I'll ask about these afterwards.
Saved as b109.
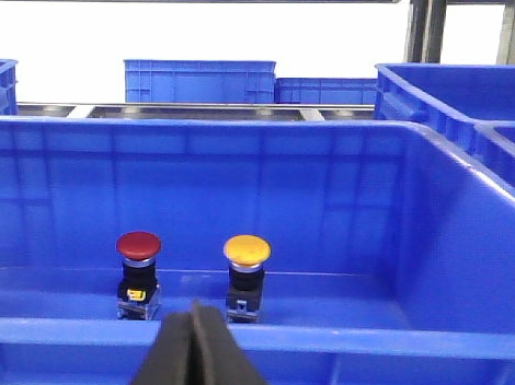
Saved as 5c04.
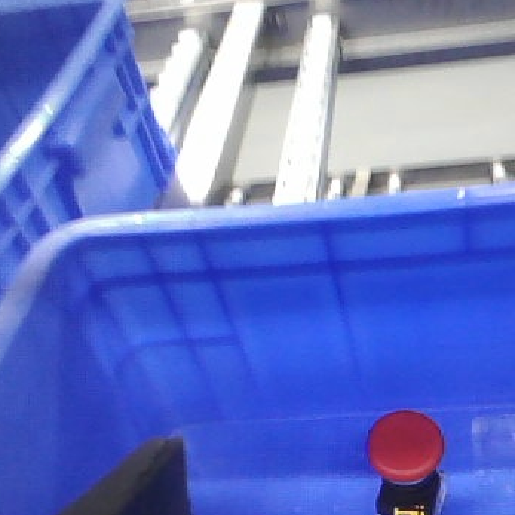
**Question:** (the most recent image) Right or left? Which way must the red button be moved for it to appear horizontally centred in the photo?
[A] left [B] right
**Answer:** [A]

